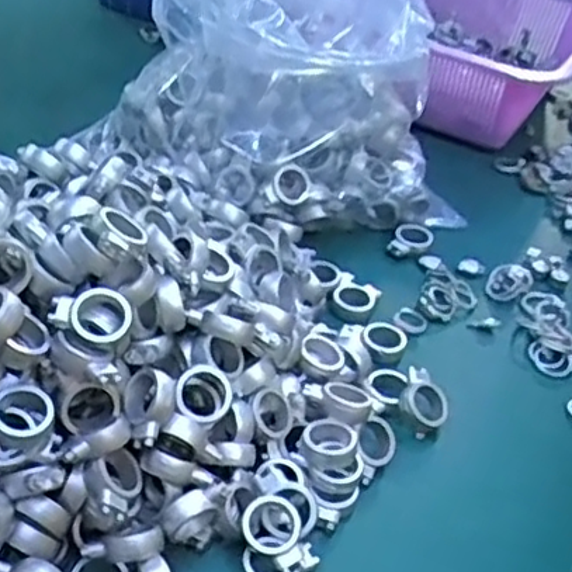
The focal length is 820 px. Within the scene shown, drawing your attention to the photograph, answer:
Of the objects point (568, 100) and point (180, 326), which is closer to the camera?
point (180, 326)

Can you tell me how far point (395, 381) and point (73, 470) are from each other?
197 millimetres

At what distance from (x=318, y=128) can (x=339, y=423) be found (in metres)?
0.233

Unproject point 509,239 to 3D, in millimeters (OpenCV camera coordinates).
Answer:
(152, -31, 579)

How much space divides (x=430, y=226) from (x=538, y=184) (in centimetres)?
11.0

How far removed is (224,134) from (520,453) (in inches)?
10.80

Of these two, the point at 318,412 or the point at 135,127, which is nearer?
the point at 318,412

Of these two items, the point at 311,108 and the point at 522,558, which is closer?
the point at 522,558

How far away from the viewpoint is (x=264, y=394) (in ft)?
1.303

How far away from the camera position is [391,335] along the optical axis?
484 millimetres

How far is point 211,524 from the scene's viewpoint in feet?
1.186

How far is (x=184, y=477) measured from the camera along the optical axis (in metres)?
0.350

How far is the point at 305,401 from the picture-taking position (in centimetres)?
40.6

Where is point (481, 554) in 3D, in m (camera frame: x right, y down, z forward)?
(0.091, 0.126, 0.387)

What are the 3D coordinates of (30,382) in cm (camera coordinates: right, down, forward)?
(-10.7, 4.1, 33.1)

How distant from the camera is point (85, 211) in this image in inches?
14.57

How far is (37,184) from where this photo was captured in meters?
0.418

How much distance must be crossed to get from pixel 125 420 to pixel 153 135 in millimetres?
256

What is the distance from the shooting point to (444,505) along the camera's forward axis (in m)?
0.406

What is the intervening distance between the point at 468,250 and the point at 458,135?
0.154 metres

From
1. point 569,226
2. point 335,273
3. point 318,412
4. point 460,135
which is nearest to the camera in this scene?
point 318,412

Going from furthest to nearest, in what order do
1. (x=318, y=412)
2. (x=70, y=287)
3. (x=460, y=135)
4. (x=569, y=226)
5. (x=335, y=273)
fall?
(x=460, y=135), (x=569, y=226), (x=335, y=273), (x=318, y=412), (x=70, y=287)

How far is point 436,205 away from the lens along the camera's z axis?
1.940 ft
